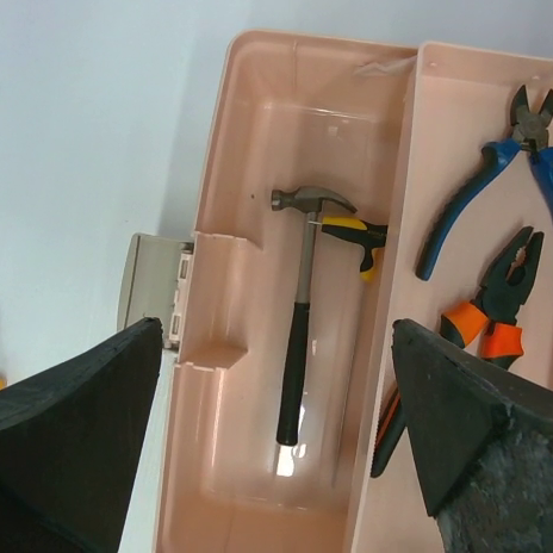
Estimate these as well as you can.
If every pixel's x is replaced by image width minus x, does the hammer near x=306, y=198 then sit to the left or right of the blue pliers near x=529, y=136? right
In which direction, rightward or leftward from the camera, would a sideways sweep of the blue pliers near x=529, y=136 bring it into contact with the hammer near x=306, y=198? leftward
